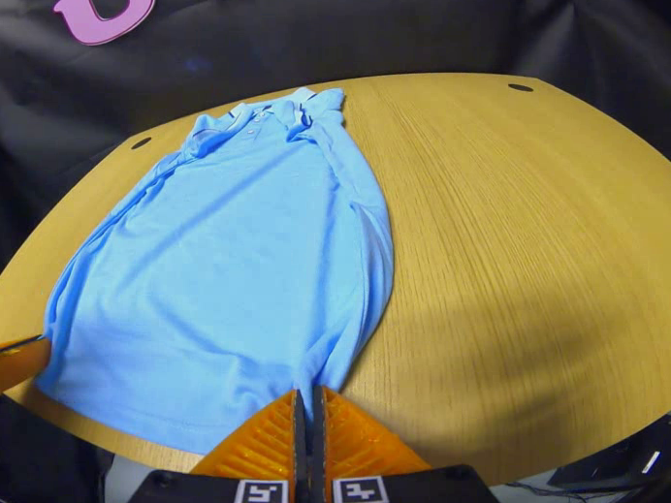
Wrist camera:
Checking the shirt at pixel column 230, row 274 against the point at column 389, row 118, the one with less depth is the shirt at pixel column 230, row 274.
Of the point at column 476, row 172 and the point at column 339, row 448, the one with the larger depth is the point at column 476, row 172.
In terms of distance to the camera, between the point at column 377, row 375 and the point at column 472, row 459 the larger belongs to the point at column 377, row 375.
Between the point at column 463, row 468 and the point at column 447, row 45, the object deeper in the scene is the point at column 447, row 45.
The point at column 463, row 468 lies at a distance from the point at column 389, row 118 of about 42.4 cm.
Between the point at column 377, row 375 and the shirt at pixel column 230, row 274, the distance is 13.8 cm.
